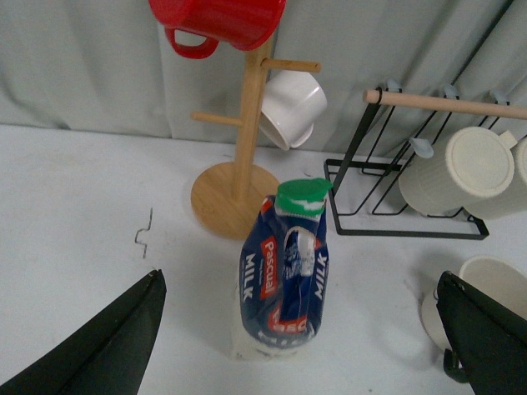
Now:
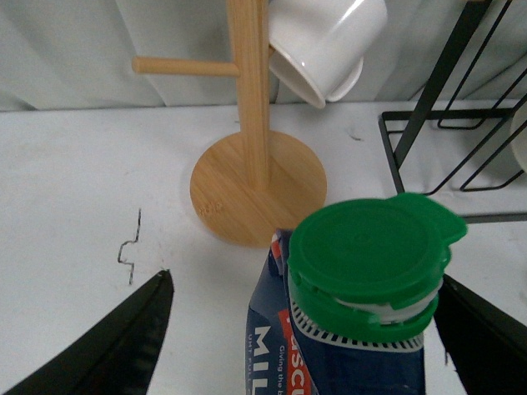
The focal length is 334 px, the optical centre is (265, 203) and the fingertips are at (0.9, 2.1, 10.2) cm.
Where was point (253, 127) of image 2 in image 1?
[244, 160]
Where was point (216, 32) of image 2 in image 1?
[221, 96]
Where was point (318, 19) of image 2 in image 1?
[288, 100]
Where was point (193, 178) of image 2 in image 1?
[193, 190]
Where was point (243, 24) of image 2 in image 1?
[250, 98]
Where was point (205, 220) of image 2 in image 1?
[200, 218]
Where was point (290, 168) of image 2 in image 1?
[261, 189]
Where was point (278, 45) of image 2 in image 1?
[265, 111]
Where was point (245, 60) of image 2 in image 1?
[247, 118]
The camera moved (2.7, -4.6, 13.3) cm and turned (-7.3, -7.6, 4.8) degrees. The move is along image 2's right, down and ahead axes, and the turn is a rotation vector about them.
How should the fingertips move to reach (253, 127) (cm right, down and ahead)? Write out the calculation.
Same point in image 1: (244, 160)
Lens distortion: small
Corrected for the turn = (244, 160) rotated by (7.3, 7.6, -4.8) degrees = (283, 116)
Shift in x = 283 - 253 = 30 px
Pixels from centre = 283 - 265 = 18 px
Depth = (focal length × move right - pixels from centre × move ahead) / shift = (334 × 2.7 - 18 × 13.3) / 30 = (901.8 - 239.4) / 30 = 662.4 / 30 = 22.1 cm
Right of the camera = (x - centre x) × depth / focal length = (253 - 265) × 22.1 / 334 = -0.8 cm
Down from the camera = (y - centre y) × depth / focal length = (127 - 203) × 22.1 / 334 = -5.0 cm
From the fingertips = (right, down, depth) - fingertips = (-0.8, -5.0, 22.1) - (0.9, 2.1, 10.2) = (-1.7, -7.1, 11.9) cm
Between the fingers? no
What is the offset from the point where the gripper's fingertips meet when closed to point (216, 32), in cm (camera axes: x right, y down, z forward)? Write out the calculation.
Same point in image 1: (221, 96)
Lens distortion: small
Corrected for the turn = (221, 96) rotated by (7.3, 7.6, -4.8) degrees = (254, 51)
Shift in x = 254 - 216 = 38 px
Pixels from centre = 254 - 265 = -11 px
Depth = (focal length × move right - pixels from centre × move ahead) / shift = (334 × 2.7 - (-11) × 13.3) / 38 = (901.8 - (-146.3)) / 38 = 1048.1 / 38 = 27.6 cm
Right of the camera = (x - centre x) × depth / focal length = (216 - 265) × 27.6 / 334 = -4.0 cm
Down from the camera = (y - centre y) × depth / focal length = (32 - 203) × 27.6 / 334 = -14.1 cm
From the fingertips = (right, down, depth) - fingertips = (-4.0, -14.1, 27.6) - (0.9, 2.1, 10.2) = (-4.9, -16.2, 17.4) cm
Between the fingers? no
